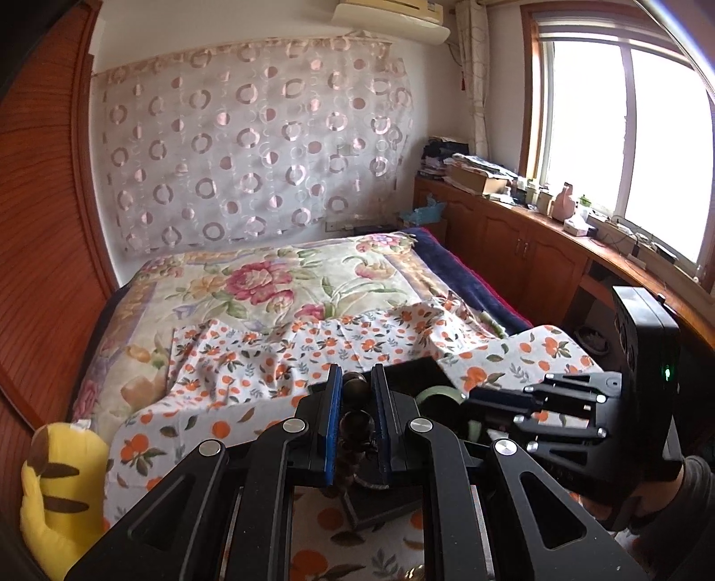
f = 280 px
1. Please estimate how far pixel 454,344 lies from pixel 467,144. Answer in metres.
~1.836 m
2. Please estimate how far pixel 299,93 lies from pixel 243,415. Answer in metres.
~1.933 m
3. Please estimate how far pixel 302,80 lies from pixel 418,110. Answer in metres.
~0.920 m
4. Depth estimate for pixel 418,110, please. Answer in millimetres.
~1730 mm
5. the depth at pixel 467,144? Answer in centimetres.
~175.5 cm
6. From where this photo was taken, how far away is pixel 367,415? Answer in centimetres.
~11.4 cm
